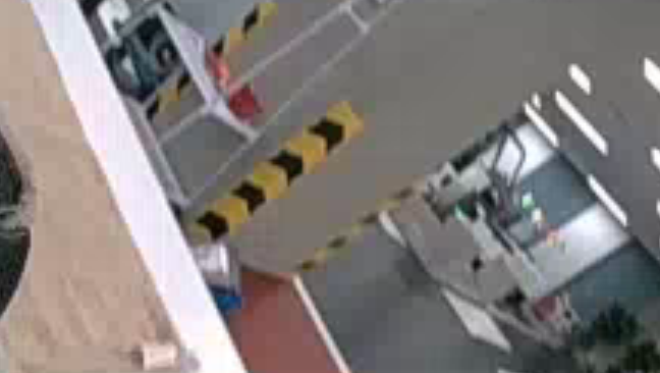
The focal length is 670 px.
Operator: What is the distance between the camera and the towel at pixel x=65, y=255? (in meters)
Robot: 0.364 m
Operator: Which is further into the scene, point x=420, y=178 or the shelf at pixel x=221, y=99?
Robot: Point x=420, y=178
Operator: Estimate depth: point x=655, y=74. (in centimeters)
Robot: 618.3 cm
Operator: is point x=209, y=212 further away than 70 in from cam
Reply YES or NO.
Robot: YES
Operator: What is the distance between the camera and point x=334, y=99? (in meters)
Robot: 2.416 m
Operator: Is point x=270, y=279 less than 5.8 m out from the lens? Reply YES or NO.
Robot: YES
